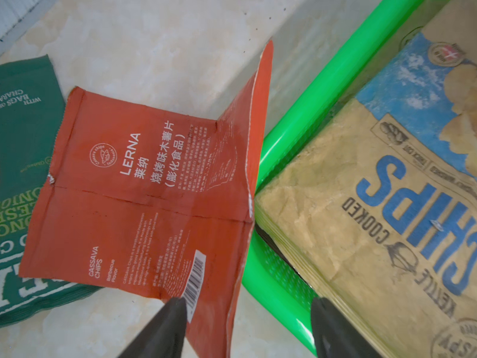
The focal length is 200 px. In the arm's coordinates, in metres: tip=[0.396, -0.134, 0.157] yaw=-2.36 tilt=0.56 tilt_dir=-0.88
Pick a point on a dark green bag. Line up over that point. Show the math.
Dark green bag: at (6, 102)
Going straight down, the gripper lands at: (235, 248)
Error right in the image ≈ -0.254 m
Error up in the image ≈ 0.152 m
Image right, in the arm's axes = (cos(yaw), sin(yaw)) = (cos(-2.36), sin(-2.36)) = (-0.710, -0.704)
Image up, in the arm's axes = (-sin(yaw), cos(yaw)) = (0.704, -0.710)
Move = error right × image right + error up × image up = -0.254 × (-0.710, -0.704) + 0.152 × (0.704, -0.710) = (0.287, 0.071) m
New position = tip + move = (0.396, -0.134) + (0.287, 0.071) = (0.683, -0.063) m
Length of the move = √(0.287² + 0.071²) = 0.296 m
Lined up before moving (within 0.02 m)? 0.296 ≥ 0.02, so no
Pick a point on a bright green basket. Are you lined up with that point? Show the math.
Bright green basket: at (272, 282)
Going straight down, the gripper lands at: (235, 248)
Error right in the image ≈ 0.025 m
Error up in the image ≈ -0.011 m
Image right, in the arm's axes = (cos(yaw), sin(yaw)) = (cos(-2.36), sin(-2.36)) = (-0.710, -0.704)
Image up, in the arm's axes = (-sin(yaw), cos(yaw)) = (0.704, -0.710)
Move = error right × image right + error up × image up = 0.025 × (-0.710, -0.704) + (-0.011) × (0.704, -0.710) = (-0.025, -0.010) m
New position = tip + move = (0.396, -0.134) + (-0.025, -0.010) = (0.371, -0.144) m
Length of the move = √((-0.025)² + (-0.010)²) = 0.027 m
Lined up (within 0.02 m)? 0.027 ≥ 0.02, so no
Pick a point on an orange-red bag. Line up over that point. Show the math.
Orange-red bag: at (143, 218)
Going straight down, the gripper lands at: (235, 248)
Error right in the image ≈ -0.101 m
Error up in the image ≈ 0.031 m
Image right, in the arm's axes = (cos(yaw), sin(yaw)) = (cos(-2.36), sin(-2.36)) = (-0.710, -0.704)
Image up, in the arm's axes = (-sin(yaw), cos(yaw)) = (0.704, -0.710)
Move = error right × image right + error up × image up = -0.101 × (-0.710, -0.704) + 0.031 × (0.704, -0.710) = (0.094, 0.049) m
New position = tip + move = (0.396, -0.134) + (0.094, 0.049) = (0.490, -0.085) m
Length of the move = √(0.094² + 0.049²) = 0.106 m
Lined up before moving (within 0.02 m)? 0.106 ≥ 0.02, so no
